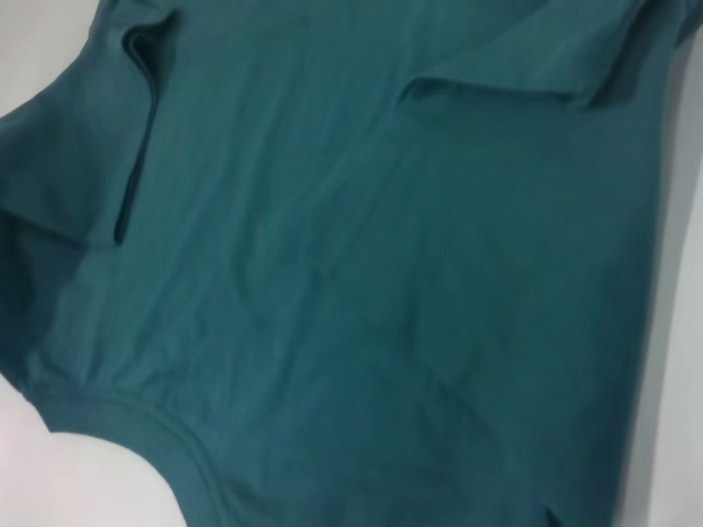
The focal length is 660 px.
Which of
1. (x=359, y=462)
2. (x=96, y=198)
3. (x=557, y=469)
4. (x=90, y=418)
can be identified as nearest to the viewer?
(x=557, y=469)

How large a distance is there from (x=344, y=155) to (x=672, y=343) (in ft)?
0.571

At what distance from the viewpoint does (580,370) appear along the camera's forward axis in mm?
234

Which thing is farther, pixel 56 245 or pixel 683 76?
pixel 56 245

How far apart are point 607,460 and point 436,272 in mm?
97

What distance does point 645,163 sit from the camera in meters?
0.234

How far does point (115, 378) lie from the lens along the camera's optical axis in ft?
1.285

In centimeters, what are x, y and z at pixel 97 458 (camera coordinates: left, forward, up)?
(14.9, 38.3, -11.0)

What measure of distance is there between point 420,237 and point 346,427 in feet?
0.288

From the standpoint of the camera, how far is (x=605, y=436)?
226 mm

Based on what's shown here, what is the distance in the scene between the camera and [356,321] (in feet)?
0.973

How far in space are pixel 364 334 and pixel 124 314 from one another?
181 mm

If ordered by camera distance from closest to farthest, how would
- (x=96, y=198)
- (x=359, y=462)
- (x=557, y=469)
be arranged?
(x=557, y=469) → (x=359, y=462) → (x=96, y=198)

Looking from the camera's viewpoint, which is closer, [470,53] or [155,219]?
[470,53]

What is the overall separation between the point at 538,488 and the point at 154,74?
36.5 cm

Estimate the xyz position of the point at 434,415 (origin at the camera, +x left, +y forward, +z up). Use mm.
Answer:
(-30, 264, -59)

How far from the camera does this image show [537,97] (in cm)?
27.1

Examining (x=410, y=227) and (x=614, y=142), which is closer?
(x=614, y=142)

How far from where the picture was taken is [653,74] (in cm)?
24.1

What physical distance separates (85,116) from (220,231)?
189 mm

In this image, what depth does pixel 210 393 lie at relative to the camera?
1.122ft

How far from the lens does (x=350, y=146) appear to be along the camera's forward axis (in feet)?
1.075

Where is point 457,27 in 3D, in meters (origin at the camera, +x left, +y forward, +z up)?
(-0.045, 0.307, 0.109)
